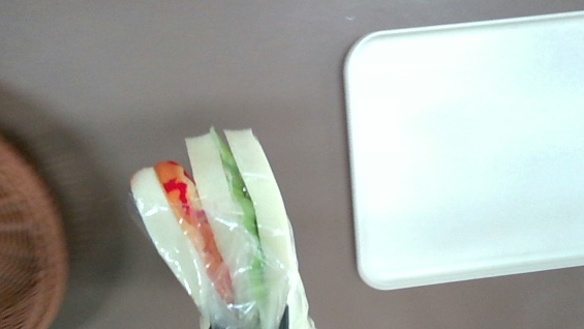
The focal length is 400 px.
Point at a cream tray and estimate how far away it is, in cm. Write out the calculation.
Position in the image: (490, 141)
Edge pixels: (484, 21), (510, 275)
Apparent size = √((510 - 484)² + (275 - 21)²) = 255 px
Real size ≈ 27.5 cm
Depth = focal length · real size / apparent size = 400 · 27.5 / 255 = 43.1 cm
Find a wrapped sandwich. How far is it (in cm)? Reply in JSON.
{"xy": [218, 234], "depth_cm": 14.5}
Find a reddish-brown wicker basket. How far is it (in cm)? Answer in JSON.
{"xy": [10, 253], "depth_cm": 39.4}
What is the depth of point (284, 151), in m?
0.397
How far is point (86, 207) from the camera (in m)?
0.400
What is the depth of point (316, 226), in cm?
42.4
